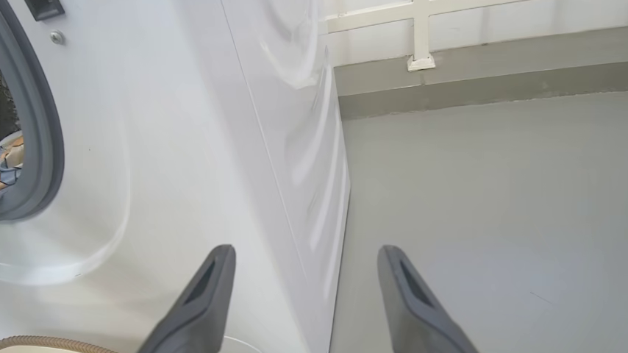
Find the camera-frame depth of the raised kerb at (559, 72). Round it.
0.82 meters
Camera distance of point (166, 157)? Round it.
0.24 meters
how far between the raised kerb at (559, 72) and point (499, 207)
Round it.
0.43 meters
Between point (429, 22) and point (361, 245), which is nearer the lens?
point (361, 245)
